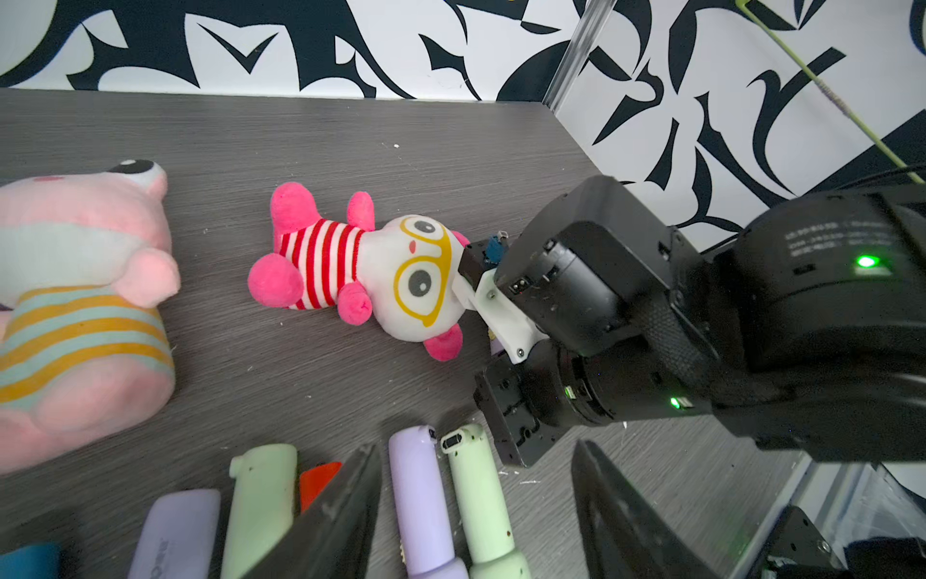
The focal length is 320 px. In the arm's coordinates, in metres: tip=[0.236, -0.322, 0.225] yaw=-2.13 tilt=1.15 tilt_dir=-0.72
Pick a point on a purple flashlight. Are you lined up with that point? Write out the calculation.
Purple flashlight: at (418, 501)
Spot straight below the gripper: (383, 513)
Offset right in the image ≈ 0.020 m
Offset up in the image ≈ 0.006 m
Image right, in the arm's axes = (cos(yaw), sin(yaw)) = (cos(-2.13), sin(-2.13)) = (-0.531, -0.848)
Image up, in the arm's axes = (-sin(yaw), cos(yaw)) = (0.848, -0.531)
Move = offset right * image right + offset up * image up = 0.020 * (-0.531, -0.848) + 0.006 * (0.848, -0.531) = (-0.006, -0.020) m
Goal = tip + move = (0.236, -0.322) + (-0.006, -0.020) = (0.230, -0.342) m
Distance to move = sqrt((-0.006)^2 + (-0.020)^2) = 0.021 m
Lined up (within 0.02 m)? 0.021 >= 0.02, so no
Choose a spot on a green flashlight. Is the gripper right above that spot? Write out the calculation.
Green flashlight: at (479, 501)
Spot straight below the gripper: (383, 513)
Offset right in the image ≈ 0.068 m
Offset up in the image ≈ 0.007 m
Image right, in the arm's axes = (cos(yaw), sin(yaw)) = (cos(-2.13), sin(-2.13)) = (-0.531, -0.848)
Image up, in the arm's axes = (-sin(yaw), cos(yaw)) = (0.848, -0.531)
Move = offset right * image right + offset up * image up = 0.068 * (-0.531, -0.848) + 0.007 * (0.848, -0.531) = (-0.030, -0.061) m
Goal = tip + move = (0.236, -0.322) + (-0.030, -0.061) = (0.206, -0.383) m
Distance to move = sqrt((-0.030)^2 + (-0.061)^2) = 0.068 m
Lined up (within 0.02 m)? 0.068 >= 0.02, so no
